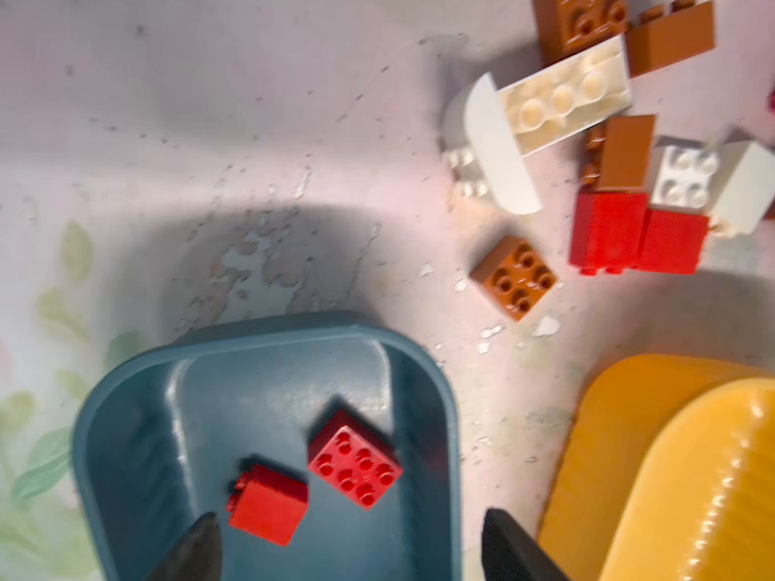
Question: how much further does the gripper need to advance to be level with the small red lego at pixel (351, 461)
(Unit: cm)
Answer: It's 10.0 centimetres.

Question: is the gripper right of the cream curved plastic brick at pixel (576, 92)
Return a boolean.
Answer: False

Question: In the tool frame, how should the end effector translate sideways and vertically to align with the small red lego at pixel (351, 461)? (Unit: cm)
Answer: It's 0.3 centimetres to the right and 8.7 centimetres down.

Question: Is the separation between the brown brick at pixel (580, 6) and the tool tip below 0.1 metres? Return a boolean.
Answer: False

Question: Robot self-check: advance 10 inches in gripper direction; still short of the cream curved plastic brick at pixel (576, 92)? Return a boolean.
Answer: False

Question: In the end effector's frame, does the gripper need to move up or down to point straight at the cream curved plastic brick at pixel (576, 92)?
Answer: You'd move up.

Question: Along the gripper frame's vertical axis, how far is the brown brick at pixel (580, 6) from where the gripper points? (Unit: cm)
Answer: The TCP, moving up or down in gripper coordinates to center on the brown brick at pixel (580, 6), needs to go 12.4 centimetres up.

